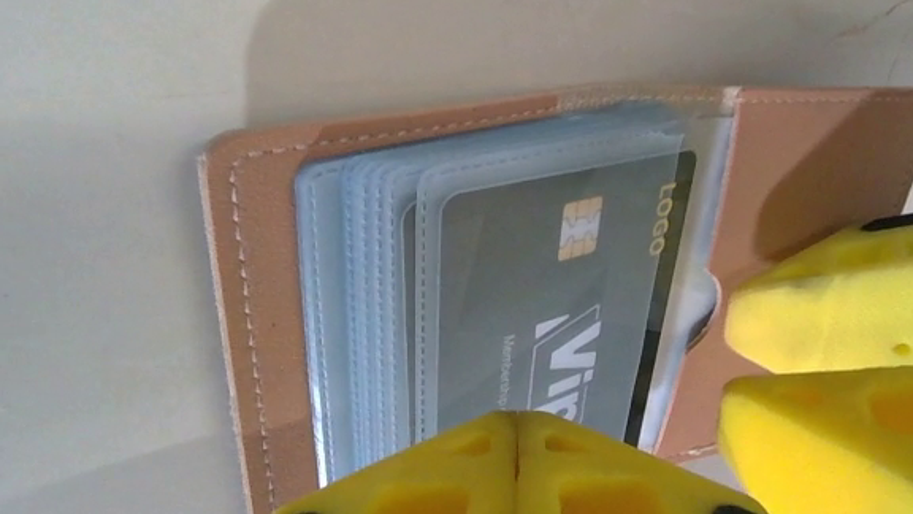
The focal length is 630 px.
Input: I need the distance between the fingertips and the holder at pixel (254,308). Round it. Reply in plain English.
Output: Distance from the fingertips to the holder at pixel (254,308): 0.04 m.
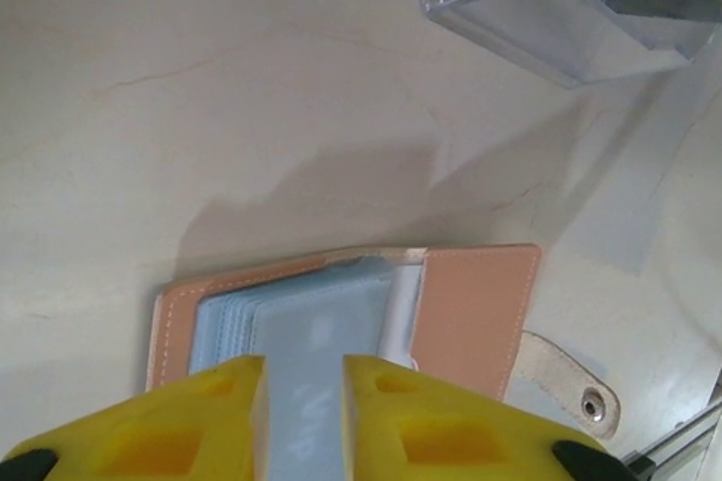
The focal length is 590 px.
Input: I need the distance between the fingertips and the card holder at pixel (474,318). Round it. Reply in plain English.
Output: Distance from the fingertips to the card holder at pixel (474,318): 0.15 m.
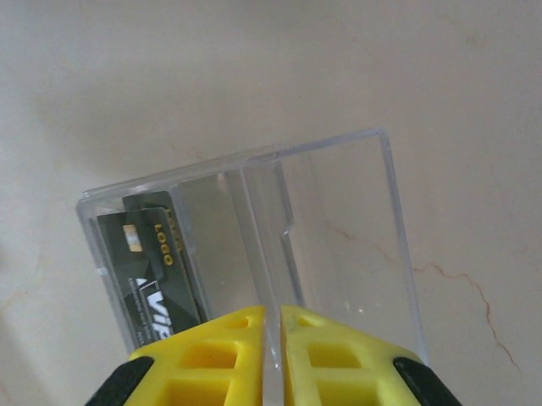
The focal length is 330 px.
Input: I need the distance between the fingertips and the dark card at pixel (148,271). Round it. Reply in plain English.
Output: Distance from the fingertips to the dark card at pixel (148,271): 0.06 m.
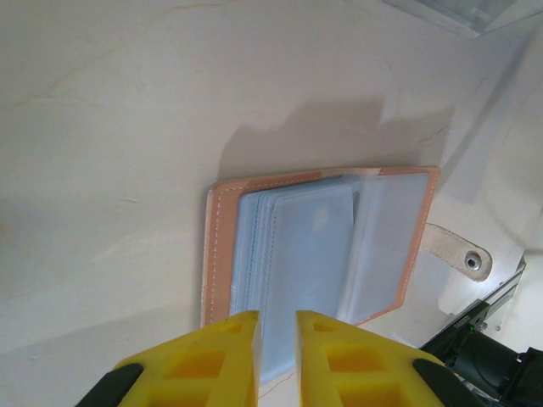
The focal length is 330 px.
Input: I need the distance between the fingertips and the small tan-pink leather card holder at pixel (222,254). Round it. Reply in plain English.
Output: Distance from the fingertips to the small tan-pink leather card holder at pixel (222,254): 0.04 m.
